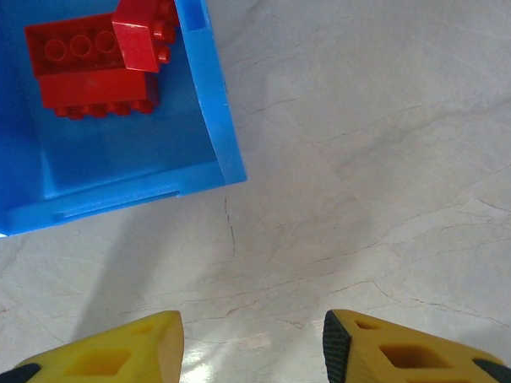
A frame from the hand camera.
the blue bin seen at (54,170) lateral position vs fingertips ... 14 cm to the left
forward gripper travel left to the blue bin ... 15 cm
